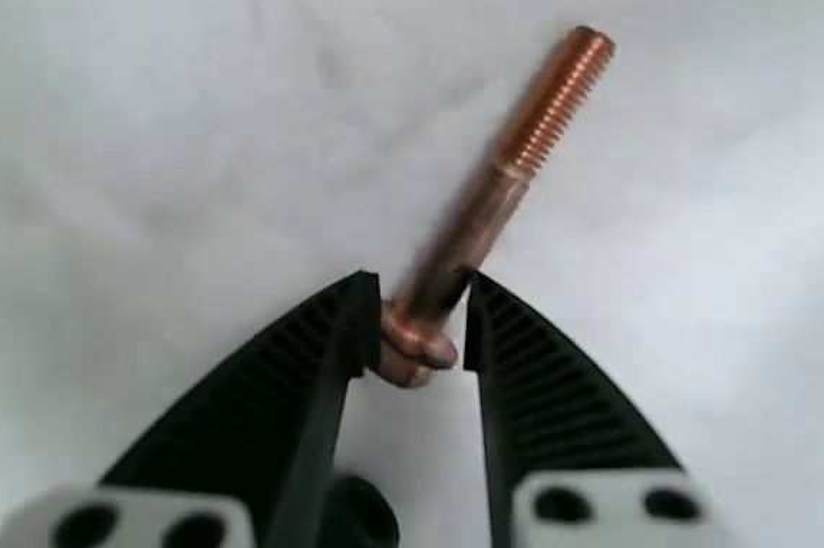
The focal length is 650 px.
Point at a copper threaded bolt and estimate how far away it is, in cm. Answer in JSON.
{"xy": [417, 347], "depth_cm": 14.0}
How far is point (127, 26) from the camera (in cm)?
12.4
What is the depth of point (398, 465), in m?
0.15
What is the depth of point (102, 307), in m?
0.14
